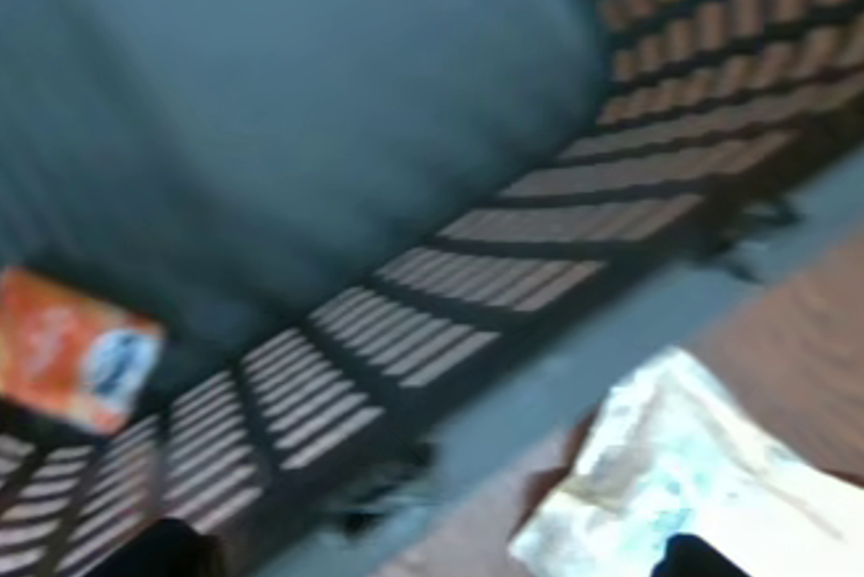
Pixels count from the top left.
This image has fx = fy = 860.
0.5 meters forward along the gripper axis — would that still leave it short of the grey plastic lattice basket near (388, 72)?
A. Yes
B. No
B.
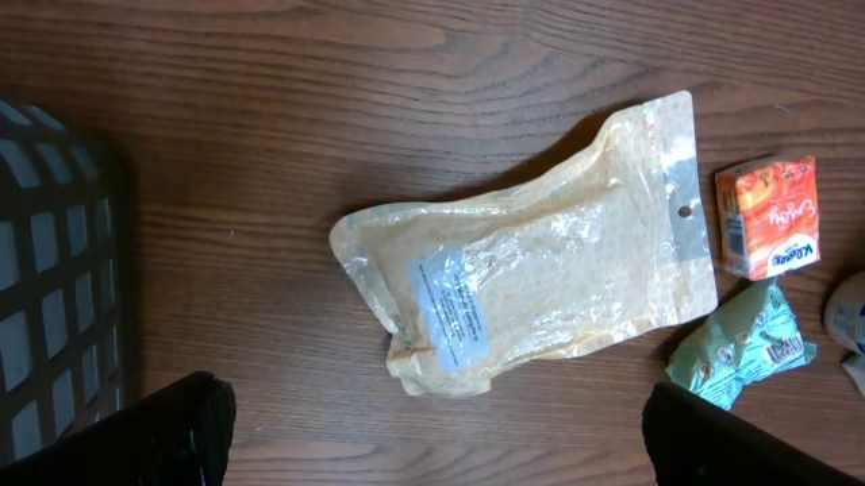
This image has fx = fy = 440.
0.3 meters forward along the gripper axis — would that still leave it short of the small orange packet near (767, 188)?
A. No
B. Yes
A.
